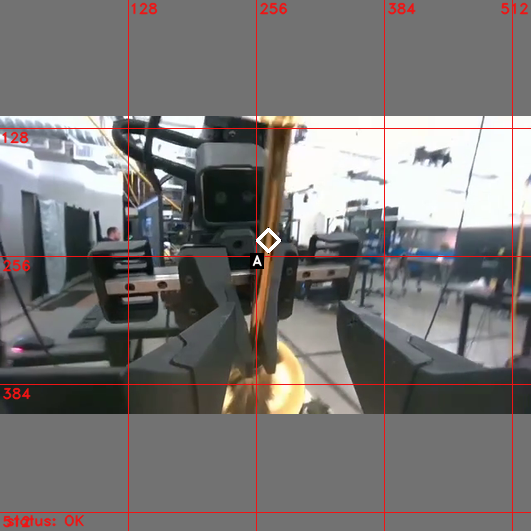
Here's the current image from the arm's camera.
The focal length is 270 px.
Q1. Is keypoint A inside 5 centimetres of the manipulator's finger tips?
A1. yes

